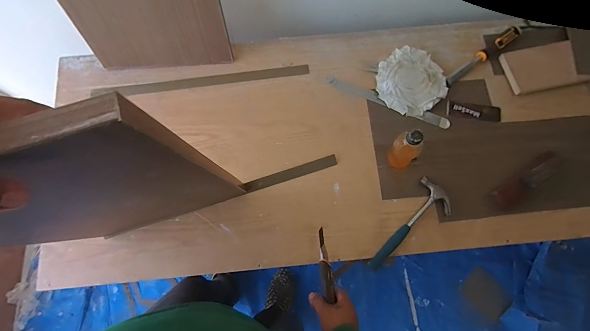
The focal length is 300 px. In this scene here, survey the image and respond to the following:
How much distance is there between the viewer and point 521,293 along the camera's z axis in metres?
1.19

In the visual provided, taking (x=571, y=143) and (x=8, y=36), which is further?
(x=8, y=36)

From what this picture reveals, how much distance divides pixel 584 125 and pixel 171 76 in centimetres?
105.2

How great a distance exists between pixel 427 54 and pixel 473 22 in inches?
7.72

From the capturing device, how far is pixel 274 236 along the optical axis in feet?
2.29

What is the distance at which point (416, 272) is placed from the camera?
1.22 metres

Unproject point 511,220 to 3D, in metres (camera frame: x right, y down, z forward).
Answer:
(0.498, 0.126, 0.687)

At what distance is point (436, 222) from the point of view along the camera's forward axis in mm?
709

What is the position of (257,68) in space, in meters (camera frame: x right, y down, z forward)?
(-0.101, -0.261, 0.804)

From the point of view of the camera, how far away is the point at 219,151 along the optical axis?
750 mm

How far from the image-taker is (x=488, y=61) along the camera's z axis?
31.55 inches

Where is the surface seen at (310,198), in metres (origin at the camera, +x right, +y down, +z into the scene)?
(0.038, 0.080, 0.716)

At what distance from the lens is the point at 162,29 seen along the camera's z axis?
0.71 meters

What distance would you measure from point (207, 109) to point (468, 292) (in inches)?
47.80

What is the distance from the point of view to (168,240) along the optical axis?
2.325 ft

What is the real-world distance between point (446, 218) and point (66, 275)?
0.89m

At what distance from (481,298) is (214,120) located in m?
1.24

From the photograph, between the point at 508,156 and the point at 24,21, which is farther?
the point at 24,21

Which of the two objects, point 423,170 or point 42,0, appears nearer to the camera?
point 423,170

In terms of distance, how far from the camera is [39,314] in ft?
3.98

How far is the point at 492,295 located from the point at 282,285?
0.85 meters
